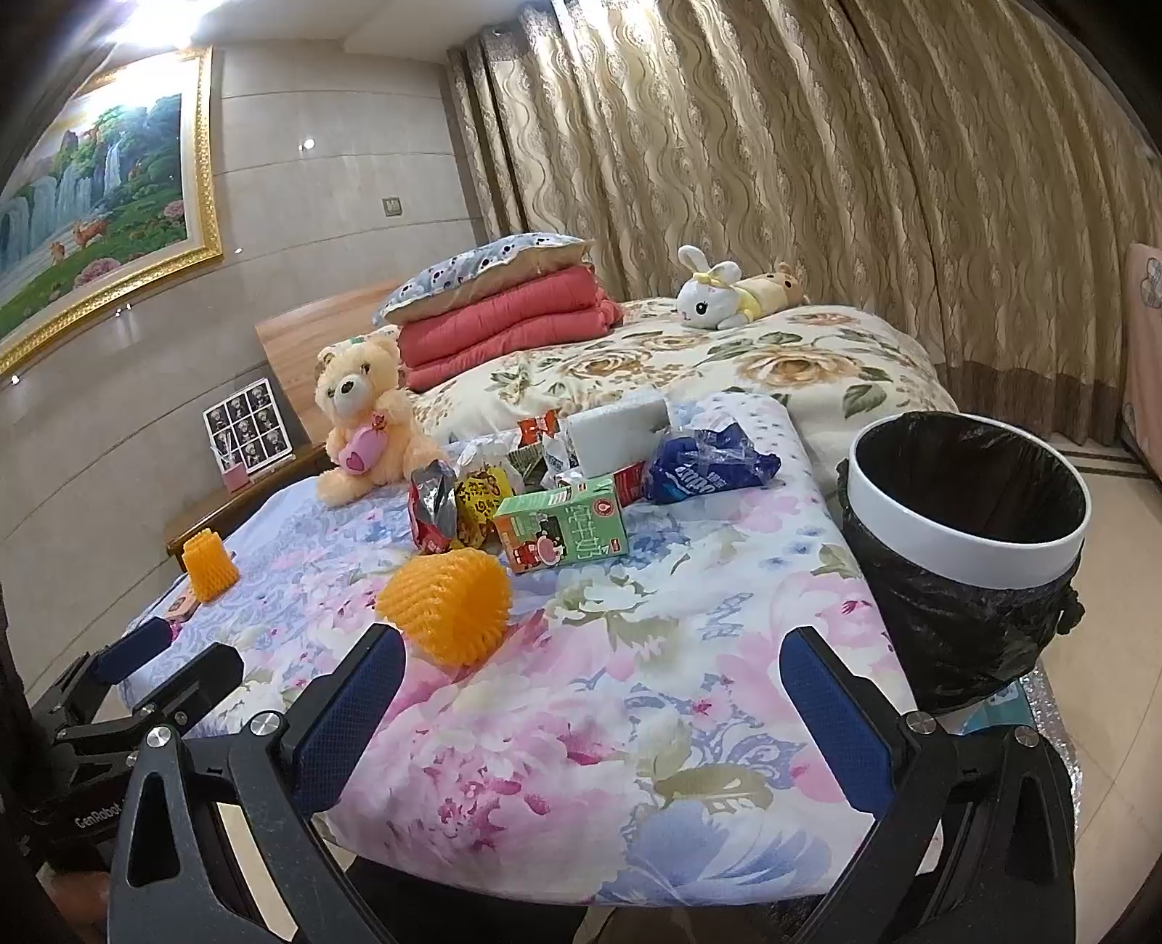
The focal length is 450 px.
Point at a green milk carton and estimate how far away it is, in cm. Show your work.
Pixel: (574, 522)
Opposite edges: (500, 539), (620, 513)
Size in pixels = sqrt((620 - 500)^2 + (539 - 513)^2) = 123 px
True size ≈ 8.5 cm
Distance from the camera = focal length * true size / size in pixels = 450 * 8.5 / 123 = 31.1 cm
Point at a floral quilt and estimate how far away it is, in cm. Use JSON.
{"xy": [631, 755], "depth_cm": 16.8}
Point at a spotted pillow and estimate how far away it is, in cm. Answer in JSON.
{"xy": [478, 273], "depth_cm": 98.7}
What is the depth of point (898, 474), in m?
0.313
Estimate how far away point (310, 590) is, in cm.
36.1
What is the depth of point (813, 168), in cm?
110.9
